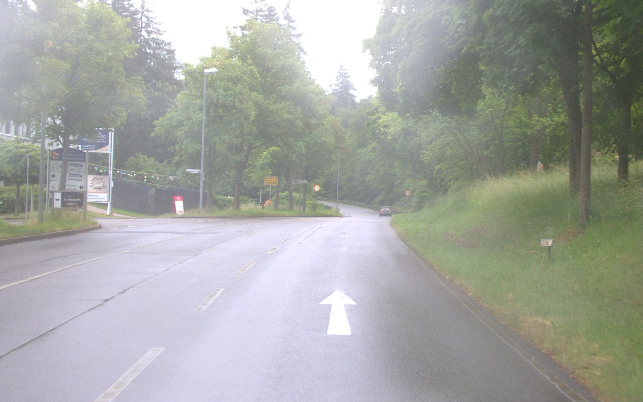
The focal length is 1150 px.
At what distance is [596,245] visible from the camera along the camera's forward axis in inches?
859

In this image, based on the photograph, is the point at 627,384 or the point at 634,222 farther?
the point at 634,222

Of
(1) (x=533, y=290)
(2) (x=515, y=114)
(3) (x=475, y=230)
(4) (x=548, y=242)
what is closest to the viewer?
(1) (x=533, y=290)

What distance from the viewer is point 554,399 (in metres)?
8.37

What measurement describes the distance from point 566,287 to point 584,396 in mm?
7688

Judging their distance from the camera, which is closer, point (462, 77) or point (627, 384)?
point (627, 384)

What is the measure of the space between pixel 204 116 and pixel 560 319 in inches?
2216

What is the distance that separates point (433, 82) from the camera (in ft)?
115

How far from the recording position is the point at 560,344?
36.6 ft

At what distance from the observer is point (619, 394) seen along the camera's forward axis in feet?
27.7

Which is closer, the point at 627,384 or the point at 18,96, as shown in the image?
the point at 627,384

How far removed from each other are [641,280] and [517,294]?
5.51 ft

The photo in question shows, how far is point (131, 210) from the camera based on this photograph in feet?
229

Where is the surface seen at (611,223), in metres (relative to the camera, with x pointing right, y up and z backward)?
(6.20, -0.57, -24.35)

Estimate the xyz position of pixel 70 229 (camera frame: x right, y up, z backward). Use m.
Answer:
(-7.44, -0.98, -34.31)

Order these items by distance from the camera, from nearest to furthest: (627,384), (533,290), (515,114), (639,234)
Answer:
(627,384)
(533,290)
(639,234)
(515,114)

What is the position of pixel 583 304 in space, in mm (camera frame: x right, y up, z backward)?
(3282, -1330, -14278)

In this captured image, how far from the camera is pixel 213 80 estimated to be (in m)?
70.5

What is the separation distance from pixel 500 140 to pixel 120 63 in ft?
92.4

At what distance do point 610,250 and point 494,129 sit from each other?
113 feet

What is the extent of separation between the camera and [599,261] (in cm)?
1982

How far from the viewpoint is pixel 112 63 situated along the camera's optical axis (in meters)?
44.8

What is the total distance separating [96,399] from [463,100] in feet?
90.3
